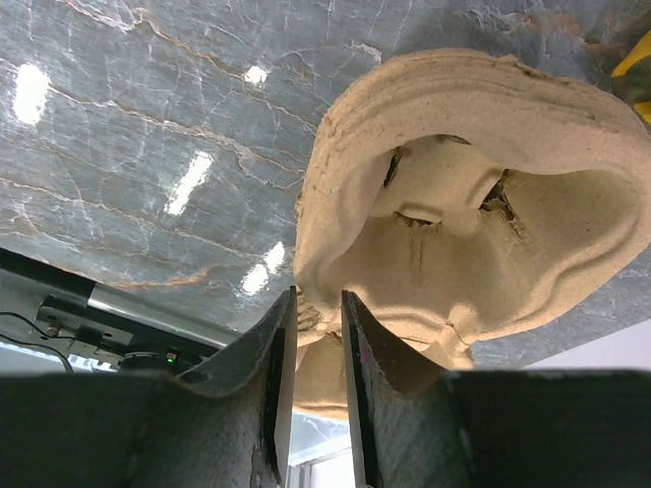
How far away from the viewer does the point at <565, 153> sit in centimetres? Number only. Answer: 9.9
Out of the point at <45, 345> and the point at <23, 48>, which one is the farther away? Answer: point at <45, 345>
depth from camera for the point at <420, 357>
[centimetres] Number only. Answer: 8.6
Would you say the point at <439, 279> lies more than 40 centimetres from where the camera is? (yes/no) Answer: no
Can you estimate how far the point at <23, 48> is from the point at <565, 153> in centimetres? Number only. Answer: 19.4
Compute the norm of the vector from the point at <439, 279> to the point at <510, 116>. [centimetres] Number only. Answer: 8.6
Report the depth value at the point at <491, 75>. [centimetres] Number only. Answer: 9.7
